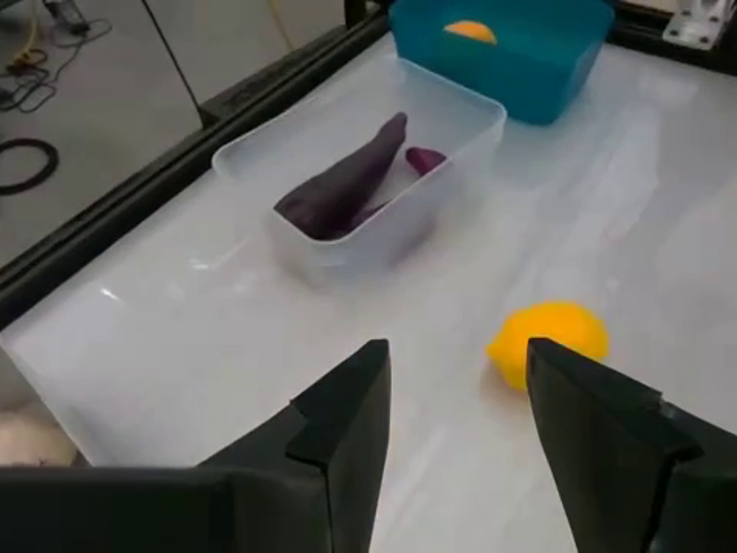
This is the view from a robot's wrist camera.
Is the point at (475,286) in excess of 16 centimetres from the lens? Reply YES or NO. YES
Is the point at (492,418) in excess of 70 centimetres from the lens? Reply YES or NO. NO
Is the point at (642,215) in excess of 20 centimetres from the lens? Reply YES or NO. YES
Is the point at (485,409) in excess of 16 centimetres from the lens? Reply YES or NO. YES
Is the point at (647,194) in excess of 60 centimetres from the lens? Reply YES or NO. NO
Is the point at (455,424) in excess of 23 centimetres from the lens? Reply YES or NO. YES
